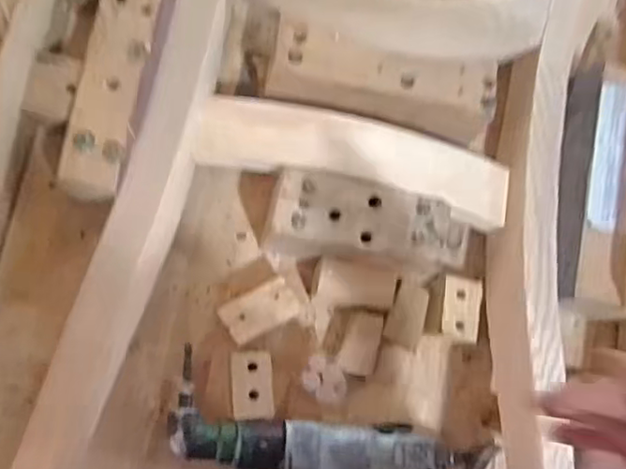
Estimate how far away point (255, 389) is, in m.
0.511
